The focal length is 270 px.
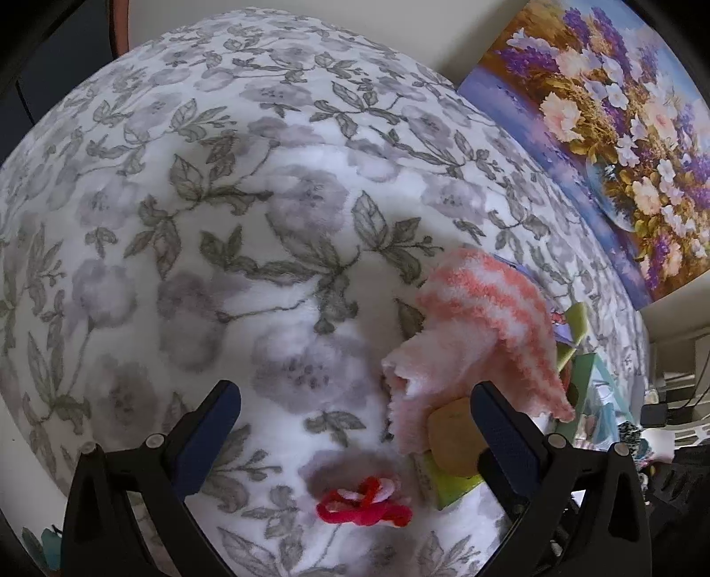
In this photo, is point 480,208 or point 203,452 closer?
point 203,452

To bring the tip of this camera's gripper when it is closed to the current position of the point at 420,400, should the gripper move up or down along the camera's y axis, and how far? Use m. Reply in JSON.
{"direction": "down", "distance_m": 0.021}

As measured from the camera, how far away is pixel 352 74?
25.1cm

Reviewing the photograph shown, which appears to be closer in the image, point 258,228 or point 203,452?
point 203,452

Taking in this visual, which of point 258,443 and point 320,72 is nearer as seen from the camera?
point 258,443

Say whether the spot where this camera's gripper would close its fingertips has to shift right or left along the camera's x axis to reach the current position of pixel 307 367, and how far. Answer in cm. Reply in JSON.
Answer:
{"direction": "left", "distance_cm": 2.8}

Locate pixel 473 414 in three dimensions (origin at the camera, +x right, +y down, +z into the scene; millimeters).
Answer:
(53, 48, 105)

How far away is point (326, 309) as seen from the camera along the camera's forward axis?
0.172 m

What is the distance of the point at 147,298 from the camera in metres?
0.138

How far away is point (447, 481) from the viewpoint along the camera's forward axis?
142 mm

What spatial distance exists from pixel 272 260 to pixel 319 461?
13.1 cm

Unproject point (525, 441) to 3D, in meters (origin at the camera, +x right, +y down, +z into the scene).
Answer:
(0.054, 0.043, 0.066)

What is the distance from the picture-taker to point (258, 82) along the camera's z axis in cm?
20.8

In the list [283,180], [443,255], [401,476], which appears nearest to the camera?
[401,476]

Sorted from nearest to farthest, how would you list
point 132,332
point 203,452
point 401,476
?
point 203,452 < point 132,332 < point 401,476

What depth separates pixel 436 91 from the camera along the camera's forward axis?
29.5 cm

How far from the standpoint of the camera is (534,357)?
13.8 cm

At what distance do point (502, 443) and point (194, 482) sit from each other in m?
0.105

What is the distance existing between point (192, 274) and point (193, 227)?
0.114ft

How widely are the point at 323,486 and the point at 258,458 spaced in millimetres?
44

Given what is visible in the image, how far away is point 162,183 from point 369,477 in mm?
251

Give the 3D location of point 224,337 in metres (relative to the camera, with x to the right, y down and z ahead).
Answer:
(-0.077, 0.019, 0.149)

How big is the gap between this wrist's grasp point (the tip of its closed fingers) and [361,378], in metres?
0.039

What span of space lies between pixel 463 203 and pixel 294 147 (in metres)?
0.163

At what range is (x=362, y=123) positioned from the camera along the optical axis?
0.227 metres

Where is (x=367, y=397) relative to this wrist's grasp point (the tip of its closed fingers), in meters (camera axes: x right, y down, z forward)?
(0.009, 0.024, 0.035)

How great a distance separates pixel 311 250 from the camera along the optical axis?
17.8cm
